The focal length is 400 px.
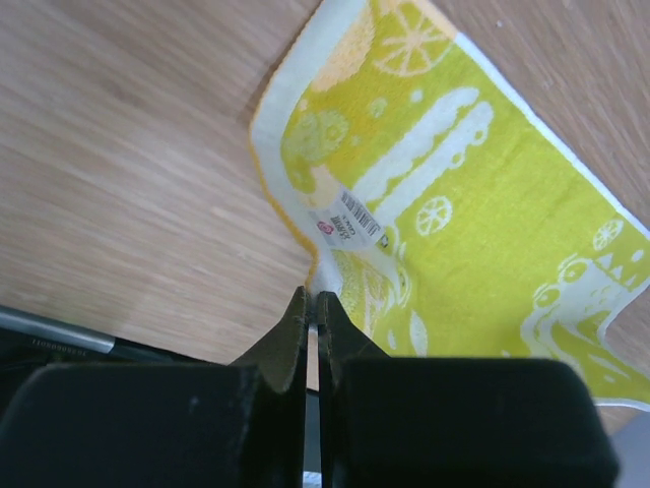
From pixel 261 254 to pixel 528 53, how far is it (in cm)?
22.3

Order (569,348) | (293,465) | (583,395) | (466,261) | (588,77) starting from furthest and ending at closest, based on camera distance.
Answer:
1. (569,348)
2. (466,261)
3. (588,77)
4. (293,465)
5. (583,395)

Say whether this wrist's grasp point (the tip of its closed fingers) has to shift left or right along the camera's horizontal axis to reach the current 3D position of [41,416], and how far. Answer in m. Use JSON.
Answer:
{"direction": "left", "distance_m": 0.019}

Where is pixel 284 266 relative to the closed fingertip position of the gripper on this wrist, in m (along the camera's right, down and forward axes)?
(-0.026, -0.003, 0.140)

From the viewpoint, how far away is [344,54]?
0.223 meters

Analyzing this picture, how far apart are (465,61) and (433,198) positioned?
9.4cm

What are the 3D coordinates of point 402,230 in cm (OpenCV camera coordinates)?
(5.8, -1.2, 30.2)

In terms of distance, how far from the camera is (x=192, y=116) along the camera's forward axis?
217 millimetres

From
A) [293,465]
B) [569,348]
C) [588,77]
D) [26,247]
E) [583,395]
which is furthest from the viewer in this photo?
[569,348]

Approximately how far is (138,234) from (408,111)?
0.185 metres

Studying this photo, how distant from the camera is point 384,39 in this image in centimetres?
22.6

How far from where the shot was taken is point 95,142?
0.209 metres

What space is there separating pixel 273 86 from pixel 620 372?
41.9 centimetres

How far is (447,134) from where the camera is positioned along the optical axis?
0.890 feet

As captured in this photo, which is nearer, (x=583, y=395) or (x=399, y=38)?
(x=583, y=395)

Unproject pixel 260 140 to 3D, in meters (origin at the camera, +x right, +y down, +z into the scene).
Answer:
(-0.038, -0.061, 0.230)

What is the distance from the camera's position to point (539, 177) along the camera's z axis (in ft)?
1.045

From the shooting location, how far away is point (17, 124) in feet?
0.636

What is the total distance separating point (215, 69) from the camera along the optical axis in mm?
208

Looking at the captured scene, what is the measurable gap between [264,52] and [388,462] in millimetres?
220

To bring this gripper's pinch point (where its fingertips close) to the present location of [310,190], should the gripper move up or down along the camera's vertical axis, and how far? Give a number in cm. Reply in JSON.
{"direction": "up", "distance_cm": 5.4}

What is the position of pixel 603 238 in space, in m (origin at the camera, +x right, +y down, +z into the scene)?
(0.274, -0.008, 0.389)

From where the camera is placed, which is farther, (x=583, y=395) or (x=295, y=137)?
(x=295, y=137)

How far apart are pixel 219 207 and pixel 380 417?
232mm

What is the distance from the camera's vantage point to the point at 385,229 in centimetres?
29.6

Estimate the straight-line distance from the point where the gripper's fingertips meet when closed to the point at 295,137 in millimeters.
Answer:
122

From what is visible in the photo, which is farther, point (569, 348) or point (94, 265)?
point (569, 348)
